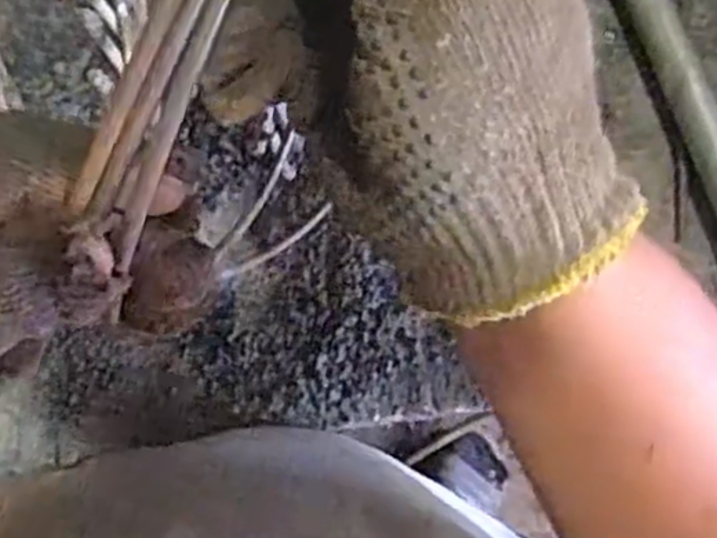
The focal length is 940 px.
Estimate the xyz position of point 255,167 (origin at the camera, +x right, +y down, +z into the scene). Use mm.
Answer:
(-51, -52, 464)

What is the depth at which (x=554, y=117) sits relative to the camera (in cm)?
21.0

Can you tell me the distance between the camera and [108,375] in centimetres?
43.9

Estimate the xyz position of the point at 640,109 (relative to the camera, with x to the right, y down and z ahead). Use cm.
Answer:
(14.7, -8.4, 48.0)

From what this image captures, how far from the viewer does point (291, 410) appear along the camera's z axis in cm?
43.9

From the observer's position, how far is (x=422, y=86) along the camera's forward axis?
19.8 centimetres

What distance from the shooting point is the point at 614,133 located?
477mm

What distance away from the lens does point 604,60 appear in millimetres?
484

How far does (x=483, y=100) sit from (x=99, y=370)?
29.3 centimetres

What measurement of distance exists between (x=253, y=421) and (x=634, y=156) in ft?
0.76

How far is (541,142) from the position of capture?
0.21m

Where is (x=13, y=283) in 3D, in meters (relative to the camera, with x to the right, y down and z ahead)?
(-0.085, 0.003, 0.234)

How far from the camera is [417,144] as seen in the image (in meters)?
0.20

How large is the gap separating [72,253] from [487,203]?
102 millimetres

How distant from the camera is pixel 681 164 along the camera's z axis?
0.47m
